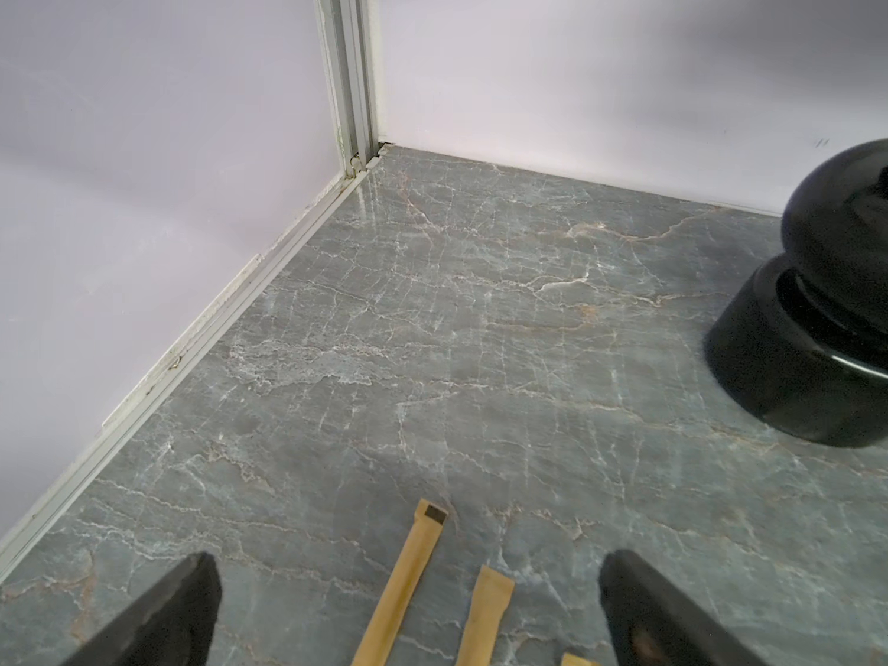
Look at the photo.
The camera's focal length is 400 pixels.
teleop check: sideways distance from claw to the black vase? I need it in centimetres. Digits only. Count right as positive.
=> 19.1
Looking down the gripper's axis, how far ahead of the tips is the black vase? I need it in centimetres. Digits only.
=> 9.5
